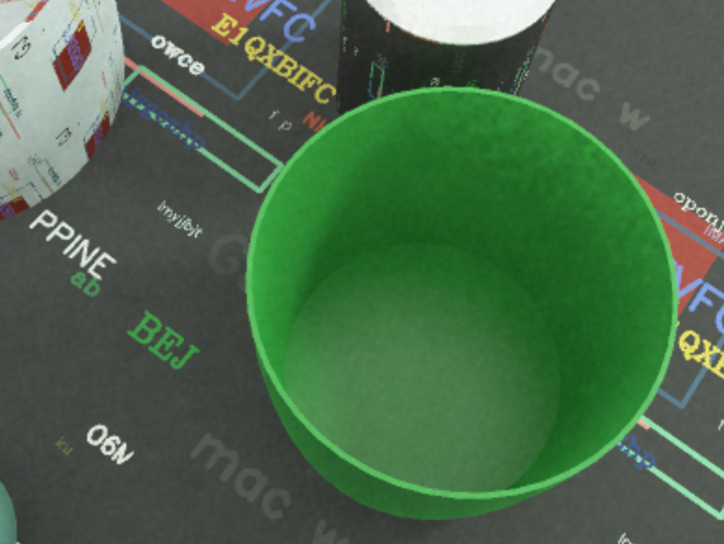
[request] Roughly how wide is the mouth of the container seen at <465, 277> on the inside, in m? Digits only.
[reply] 0.120
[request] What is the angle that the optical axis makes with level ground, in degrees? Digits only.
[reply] 70
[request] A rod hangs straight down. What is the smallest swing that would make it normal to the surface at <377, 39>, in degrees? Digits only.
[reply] 90
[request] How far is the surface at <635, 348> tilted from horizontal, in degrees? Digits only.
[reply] 88
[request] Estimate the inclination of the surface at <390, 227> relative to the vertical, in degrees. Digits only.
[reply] 7
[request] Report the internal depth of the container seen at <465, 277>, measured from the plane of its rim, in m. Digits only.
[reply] 0.107
